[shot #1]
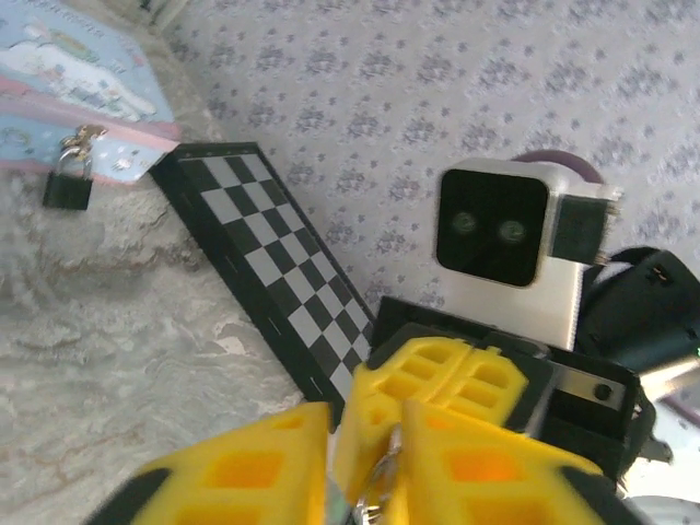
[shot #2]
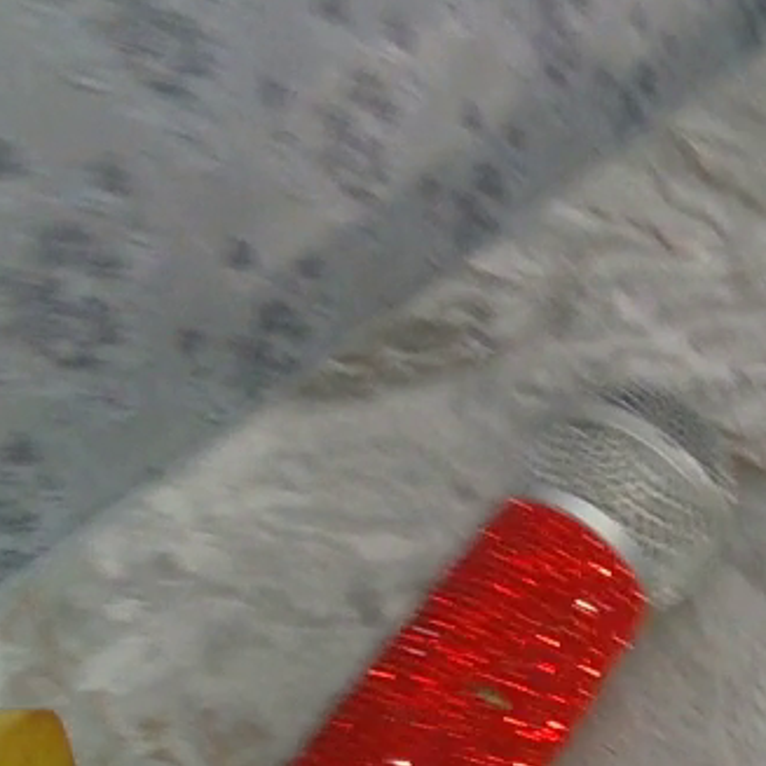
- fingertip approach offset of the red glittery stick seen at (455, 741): 5 cm.
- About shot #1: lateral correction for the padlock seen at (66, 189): 24 cm left.
